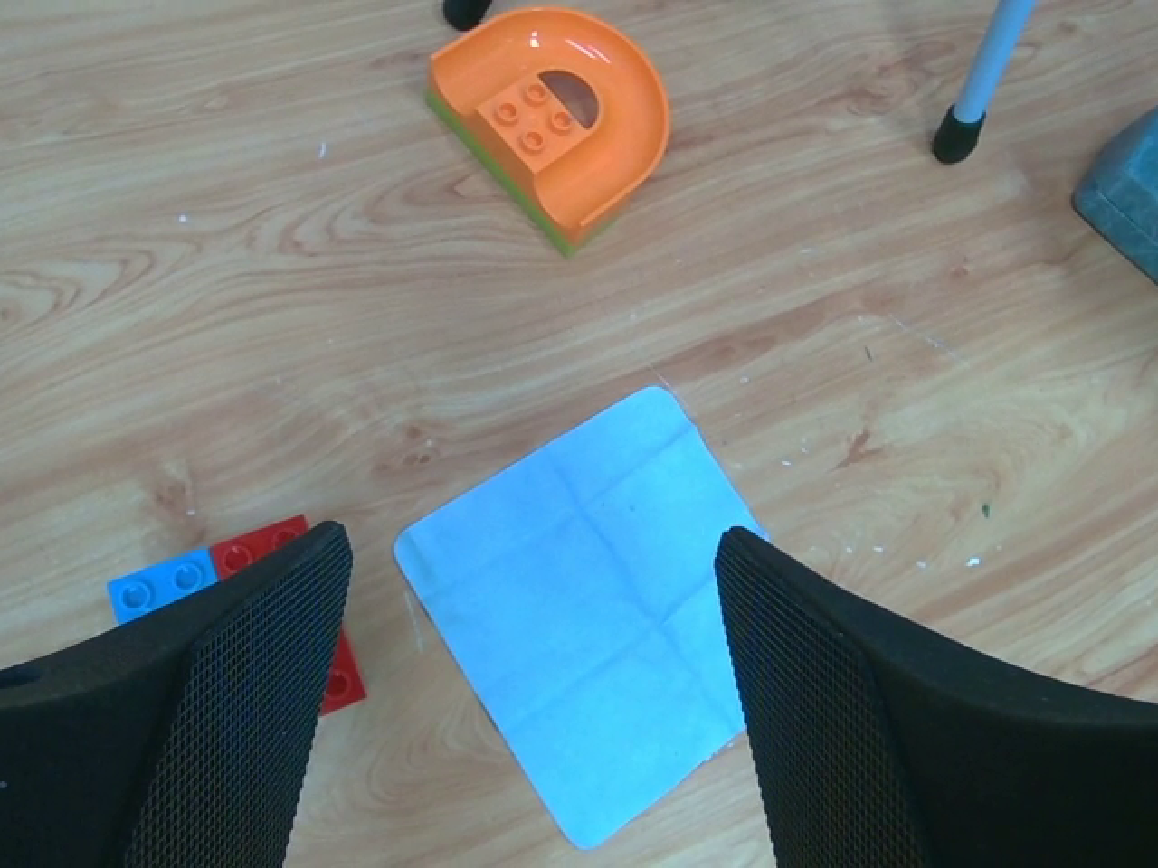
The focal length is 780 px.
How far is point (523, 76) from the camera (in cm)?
32.7
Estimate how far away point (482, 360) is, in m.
0.323
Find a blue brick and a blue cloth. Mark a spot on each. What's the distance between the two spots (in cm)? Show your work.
Blue brick: pixel (131, 592), depth ≈ 24.2 cm
Blue cloth: pixel (558, 565), depth ≈ 30.9 cm
Gap in the image plane ≈ 13.5 cm
Depth gap = 30.9 − 24.2 = 6.7 cm
Distance = √(gap in the image plane² + depth gap²) = √(13.5² + 6.7²) = 15.1 cm
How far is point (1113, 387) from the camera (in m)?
0.380
